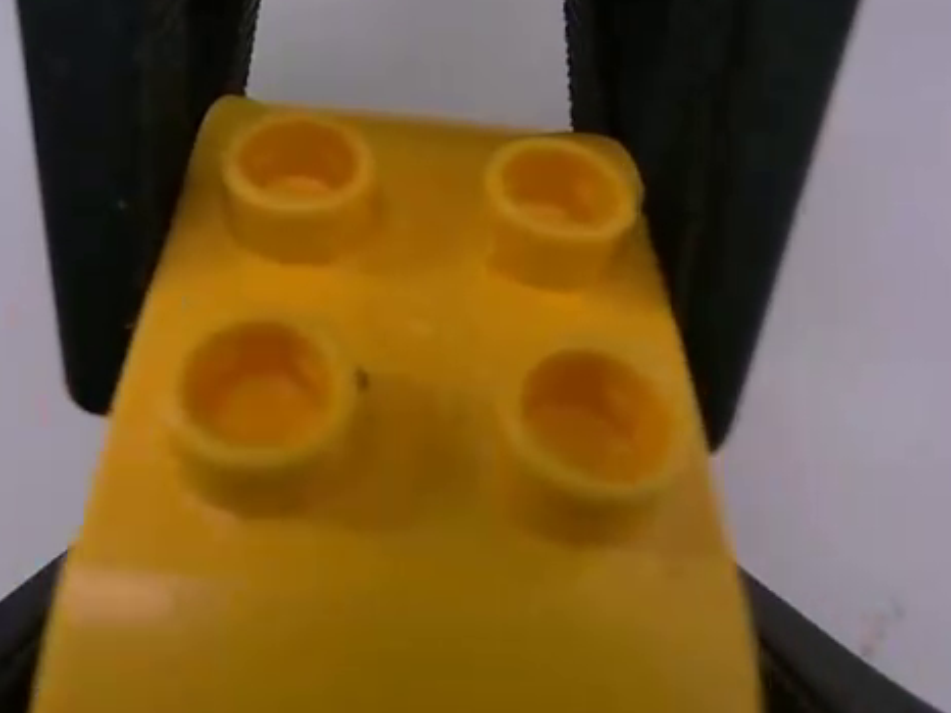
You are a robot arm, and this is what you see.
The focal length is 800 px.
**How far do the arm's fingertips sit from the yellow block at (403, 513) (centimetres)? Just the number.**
5.5

